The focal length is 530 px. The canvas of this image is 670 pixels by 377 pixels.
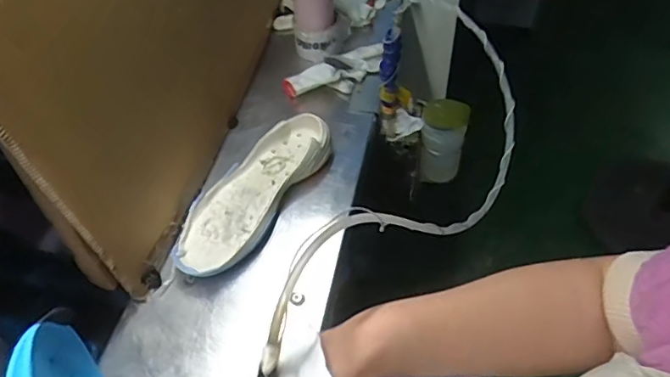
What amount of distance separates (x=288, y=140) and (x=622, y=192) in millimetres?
1237

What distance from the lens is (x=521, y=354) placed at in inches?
14.07

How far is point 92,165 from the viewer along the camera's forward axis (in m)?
0.528

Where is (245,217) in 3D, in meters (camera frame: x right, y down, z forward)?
(-0.117, 0.038, 0.696)

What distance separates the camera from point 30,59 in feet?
1.455

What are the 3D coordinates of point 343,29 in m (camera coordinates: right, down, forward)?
(0.016, -0.288, 0.964)

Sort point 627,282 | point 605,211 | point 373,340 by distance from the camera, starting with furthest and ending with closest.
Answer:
point 605,211, point 627,282, point 373,340

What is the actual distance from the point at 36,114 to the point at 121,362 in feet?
0.974

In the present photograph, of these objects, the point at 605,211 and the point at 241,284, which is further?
the point at 605,211

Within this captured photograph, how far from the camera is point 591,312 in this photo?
0.361m

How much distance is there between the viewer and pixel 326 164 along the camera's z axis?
77.2 cm

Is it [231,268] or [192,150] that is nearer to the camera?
[231,268]

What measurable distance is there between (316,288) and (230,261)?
0.372 feet

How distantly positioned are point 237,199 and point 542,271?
44.0cm

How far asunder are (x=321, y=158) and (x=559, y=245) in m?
1.066

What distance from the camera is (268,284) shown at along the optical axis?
651 millimetres

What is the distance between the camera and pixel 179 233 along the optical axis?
695 millimetres

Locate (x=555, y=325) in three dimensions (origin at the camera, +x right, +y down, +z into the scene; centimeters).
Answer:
(14.8, 9.2, 35.7)

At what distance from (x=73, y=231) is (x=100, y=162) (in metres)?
0.074

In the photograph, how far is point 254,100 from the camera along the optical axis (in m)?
0.877

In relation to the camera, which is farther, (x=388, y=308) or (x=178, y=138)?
(x=178, y=138)

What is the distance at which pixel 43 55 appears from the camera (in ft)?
1.504

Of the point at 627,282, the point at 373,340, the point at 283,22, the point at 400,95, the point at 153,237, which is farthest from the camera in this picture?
the point at 283,22
